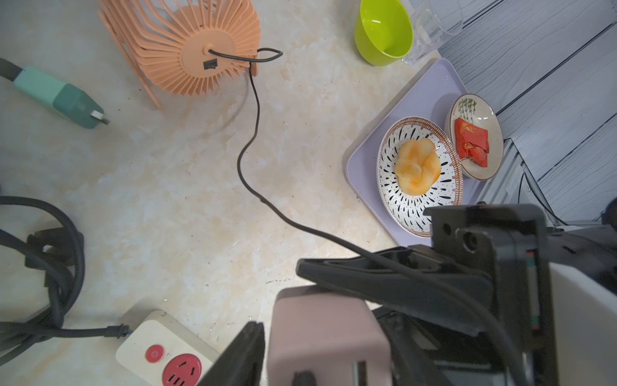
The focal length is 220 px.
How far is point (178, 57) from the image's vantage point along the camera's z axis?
21.0cm

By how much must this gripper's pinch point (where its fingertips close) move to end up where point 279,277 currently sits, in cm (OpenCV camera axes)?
(-5.0, 5.0, 21.3)

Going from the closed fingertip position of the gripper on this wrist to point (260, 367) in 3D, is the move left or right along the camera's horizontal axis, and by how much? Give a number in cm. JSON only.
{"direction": "left", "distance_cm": 2.2}

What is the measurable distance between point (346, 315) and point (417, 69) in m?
0.522

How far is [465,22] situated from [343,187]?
45.9cm

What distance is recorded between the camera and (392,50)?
1.319ft

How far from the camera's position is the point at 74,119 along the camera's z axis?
0.718ft

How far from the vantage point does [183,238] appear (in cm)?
26.7

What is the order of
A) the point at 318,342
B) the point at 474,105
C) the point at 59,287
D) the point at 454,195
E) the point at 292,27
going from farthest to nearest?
the point at 474,105
the point at 454,195
the point at 292,27
the point at 59,287
the point at 318,342

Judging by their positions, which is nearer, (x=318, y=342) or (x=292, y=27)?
(x=318, y=342)

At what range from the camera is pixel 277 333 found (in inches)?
2.94

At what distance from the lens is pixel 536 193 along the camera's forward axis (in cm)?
59.1

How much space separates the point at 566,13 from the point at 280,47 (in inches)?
20.45

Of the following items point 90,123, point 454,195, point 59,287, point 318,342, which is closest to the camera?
point 318,342

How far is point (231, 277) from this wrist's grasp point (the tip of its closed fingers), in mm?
223

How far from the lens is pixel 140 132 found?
0.259m

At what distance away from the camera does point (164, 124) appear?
0.884ft

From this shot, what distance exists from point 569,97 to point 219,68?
0.689 meters

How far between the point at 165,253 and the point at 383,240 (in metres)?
0.328

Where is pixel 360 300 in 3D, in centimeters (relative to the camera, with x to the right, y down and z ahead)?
(1.9, 3.8, 9.0)

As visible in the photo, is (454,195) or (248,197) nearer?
(248,197)

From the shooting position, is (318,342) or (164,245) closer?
(318,342)

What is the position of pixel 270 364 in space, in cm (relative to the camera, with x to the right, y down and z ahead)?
(-1.4, 4.7, 6.8)

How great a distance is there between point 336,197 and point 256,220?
0.132m

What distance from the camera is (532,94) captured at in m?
0.493

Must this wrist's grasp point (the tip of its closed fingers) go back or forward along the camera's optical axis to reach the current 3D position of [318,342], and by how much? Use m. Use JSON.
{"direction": "back", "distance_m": 0.027}

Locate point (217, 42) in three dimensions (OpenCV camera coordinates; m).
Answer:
(-0.100, -0.154, 0.221)
